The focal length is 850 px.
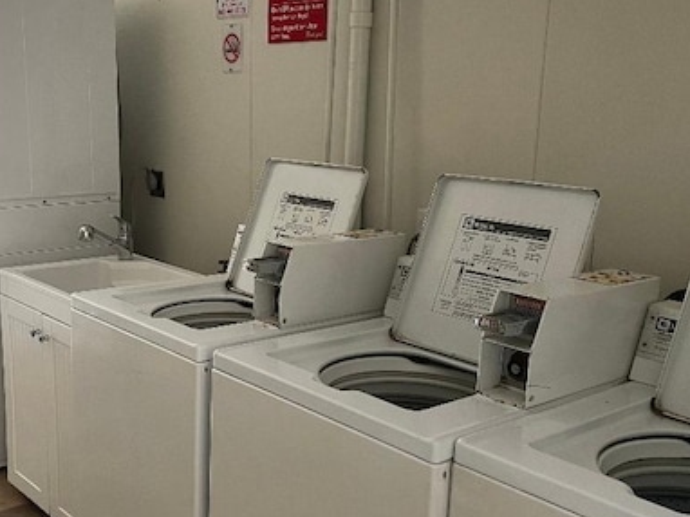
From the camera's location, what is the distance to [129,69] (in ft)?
12.2

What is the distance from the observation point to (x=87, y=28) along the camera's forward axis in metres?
3.26

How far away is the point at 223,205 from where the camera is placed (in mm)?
3306

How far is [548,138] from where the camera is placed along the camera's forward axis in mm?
2264

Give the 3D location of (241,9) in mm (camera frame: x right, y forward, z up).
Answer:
(-379, 3120, 898)

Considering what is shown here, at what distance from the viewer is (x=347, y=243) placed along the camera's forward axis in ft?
7.44

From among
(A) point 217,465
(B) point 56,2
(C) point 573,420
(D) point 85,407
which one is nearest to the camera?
(C) point 573,420

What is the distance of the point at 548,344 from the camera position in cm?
164

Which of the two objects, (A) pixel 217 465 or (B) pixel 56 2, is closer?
(A) pixel 217 465

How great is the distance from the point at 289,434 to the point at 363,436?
0.21 m

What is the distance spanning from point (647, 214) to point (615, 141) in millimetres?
191

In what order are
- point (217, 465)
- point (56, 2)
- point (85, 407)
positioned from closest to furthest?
1. point (217, 465)
2. point (85, 407)
3. point (56, 2)

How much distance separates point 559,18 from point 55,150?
6.40 ft

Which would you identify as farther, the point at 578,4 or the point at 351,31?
the point at 351,31

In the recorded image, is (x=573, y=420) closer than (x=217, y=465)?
Yes

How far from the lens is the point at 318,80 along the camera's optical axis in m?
2.85

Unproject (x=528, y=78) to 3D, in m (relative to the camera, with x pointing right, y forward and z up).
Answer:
(0.47, 2.29, 0.46)

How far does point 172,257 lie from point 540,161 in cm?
183

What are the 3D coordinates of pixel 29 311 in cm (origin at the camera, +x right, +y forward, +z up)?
(-109, 287, -18)

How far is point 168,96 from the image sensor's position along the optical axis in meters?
3.52

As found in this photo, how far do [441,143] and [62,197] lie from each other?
1596mm

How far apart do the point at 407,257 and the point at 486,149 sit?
0.37m

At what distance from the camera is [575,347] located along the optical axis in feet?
5.60
